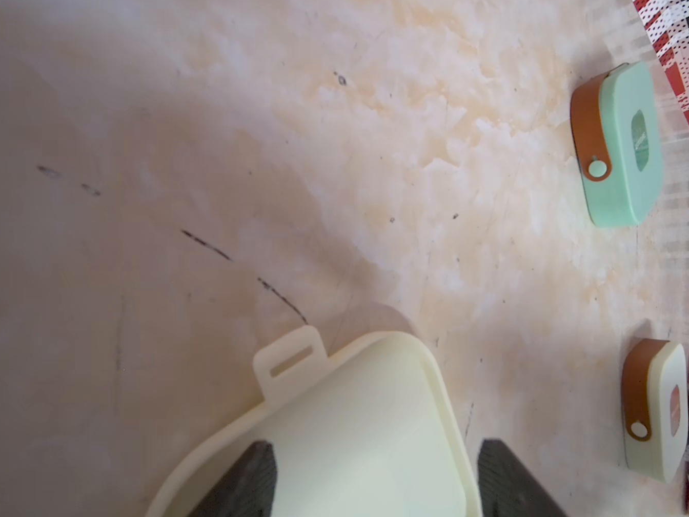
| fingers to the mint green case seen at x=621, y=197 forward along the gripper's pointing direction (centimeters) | 17.8 |
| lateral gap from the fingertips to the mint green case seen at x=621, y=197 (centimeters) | right: 17.6 |
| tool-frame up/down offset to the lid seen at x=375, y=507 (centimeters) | down: 4.1 |
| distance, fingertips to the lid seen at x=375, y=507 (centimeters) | 4.3 |
